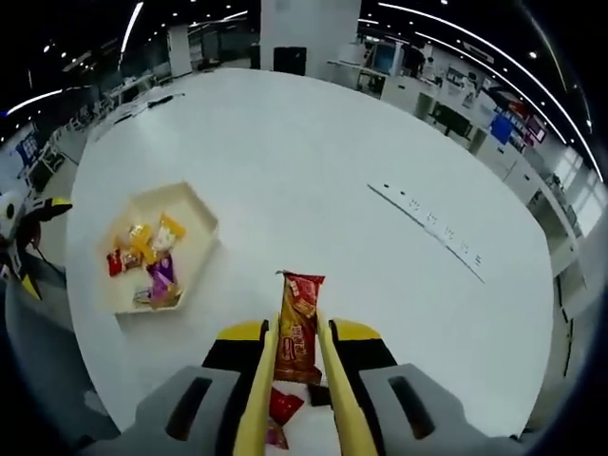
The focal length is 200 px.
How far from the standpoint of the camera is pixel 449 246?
275mm

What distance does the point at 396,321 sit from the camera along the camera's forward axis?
207 millimetres

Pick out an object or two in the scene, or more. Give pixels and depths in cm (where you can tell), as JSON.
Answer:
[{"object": "long red-and-orange snack packet", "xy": [298, 328], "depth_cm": 12.1}, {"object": "tray", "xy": [195, 214], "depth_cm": 26.8}, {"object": "red wrapper", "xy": [282, 407]}, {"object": "long white strip", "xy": [427, 228], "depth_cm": 29.4}]

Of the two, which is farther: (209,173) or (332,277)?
(209,173)

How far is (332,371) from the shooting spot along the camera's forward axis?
2.46 inches

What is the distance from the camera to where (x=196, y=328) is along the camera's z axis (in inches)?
7.43

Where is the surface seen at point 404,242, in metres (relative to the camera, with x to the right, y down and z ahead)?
(0.157, 0.015, 0.275)

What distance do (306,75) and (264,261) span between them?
2800mm

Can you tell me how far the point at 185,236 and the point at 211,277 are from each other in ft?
0.248

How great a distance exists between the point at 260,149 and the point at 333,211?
0.210 metres

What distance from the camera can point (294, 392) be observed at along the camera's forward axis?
0.158 m

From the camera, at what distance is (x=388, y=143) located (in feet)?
1.472

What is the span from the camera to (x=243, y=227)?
272mm

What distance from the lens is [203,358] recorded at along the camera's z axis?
0.558ft

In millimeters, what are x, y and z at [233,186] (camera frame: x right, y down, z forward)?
(-112, -77, 317)

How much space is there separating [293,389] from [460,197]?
1.638 feet

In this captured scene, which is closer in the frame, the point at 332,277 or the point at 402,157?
the point at 332,277

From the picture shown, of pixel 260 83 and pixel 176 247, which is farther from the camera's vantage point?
pixel 260 83
